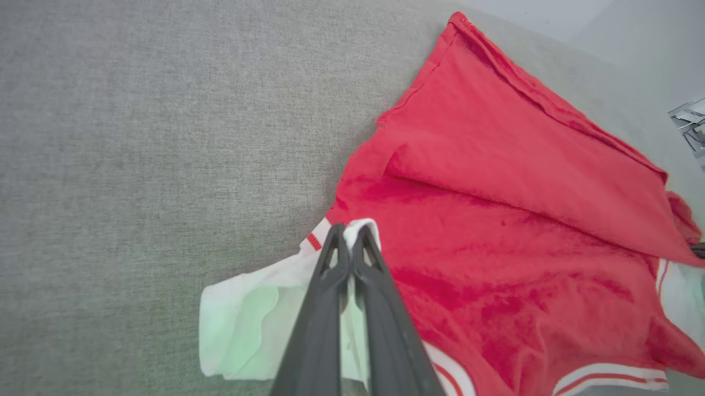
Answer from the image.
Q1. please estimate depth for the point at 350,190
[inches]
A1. Around 5.8 inches

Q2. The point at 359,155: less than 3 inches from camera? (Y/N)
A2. N

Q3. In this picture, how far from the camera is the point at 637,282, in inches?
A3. Around 7.2 inches

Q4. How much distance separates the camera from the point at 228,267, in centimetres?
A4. Around 12.6 centimetres

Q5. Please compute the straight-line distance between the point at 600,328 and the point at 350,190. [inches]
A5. Around 7.1 inches

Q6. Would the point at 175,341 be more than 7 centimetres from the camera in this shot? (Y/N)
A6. Y

